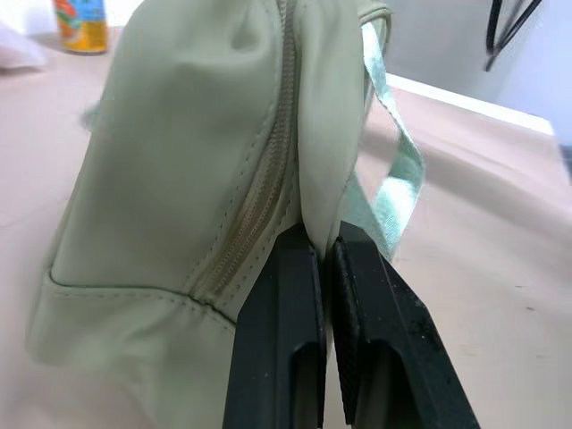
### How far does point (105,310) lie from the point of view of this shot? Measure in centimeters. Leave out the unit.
10.8

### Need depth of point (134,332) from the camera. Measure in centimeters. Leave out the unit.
10.8

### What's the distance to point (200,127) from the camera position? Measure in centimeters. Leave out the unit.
9.2

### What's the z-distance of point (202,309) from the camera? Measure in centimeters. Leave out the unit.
10.6

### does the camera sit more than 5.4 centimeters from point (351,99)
yep

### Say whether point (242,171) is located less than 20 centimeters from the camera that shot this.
yep

